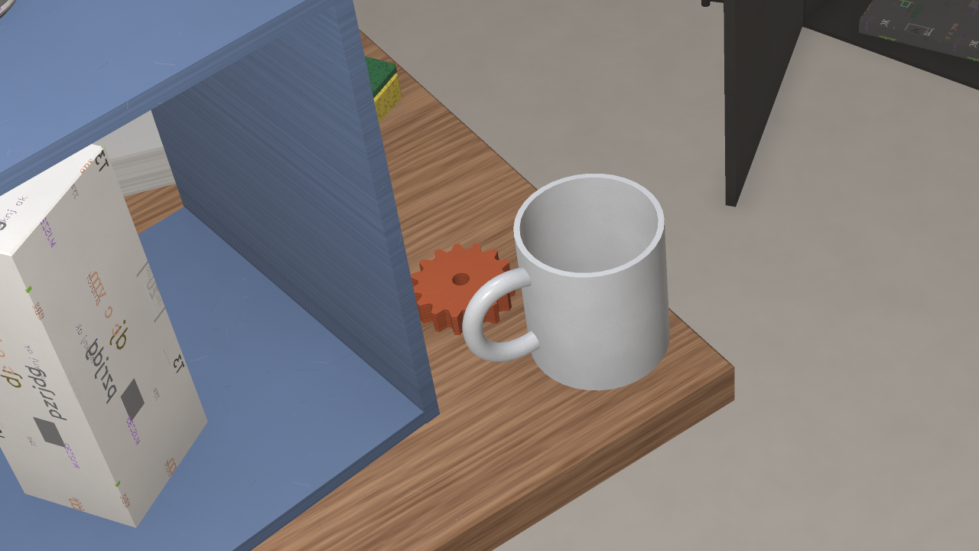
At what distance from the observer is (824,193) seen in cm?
210.3

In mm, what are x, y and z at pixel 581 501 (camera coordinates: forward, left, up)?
(1790, -105, -258)

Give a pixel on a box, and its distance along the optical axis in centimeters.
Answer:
(87, 348), 68.2 centimeters

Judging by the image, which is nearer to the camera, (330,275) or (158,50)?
(158,50)

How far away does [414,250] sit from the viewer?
34.55 inches

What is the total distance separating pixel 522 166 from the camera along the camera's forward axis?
2.21m

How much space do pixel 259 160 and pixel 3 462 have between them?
20.1 cm

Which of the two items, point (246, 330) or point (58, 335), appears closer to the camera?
point (58, 335)

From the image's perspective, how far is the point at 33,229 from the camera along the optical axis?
631 millimetres

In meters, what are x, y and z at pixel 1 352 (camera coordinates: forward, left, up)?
(0.680, 0.212, -0.033)

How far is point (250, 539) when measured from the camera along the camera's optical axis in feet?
2.43

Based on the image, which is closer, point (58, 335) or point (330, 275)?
point (58, 335)

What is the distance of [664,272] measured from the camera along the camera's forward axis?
0.77 meters

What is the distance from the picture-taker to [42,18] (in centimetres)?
61.0

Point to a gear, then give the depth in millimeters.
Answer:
(456, 285), 835 millimeters

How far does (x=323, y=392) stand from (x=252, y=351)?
5.2cm

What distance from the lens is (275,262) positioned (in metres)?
0.84

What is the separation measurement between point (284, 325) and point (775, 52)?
1473 millimetres

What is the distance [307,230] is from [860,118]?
1568 mm
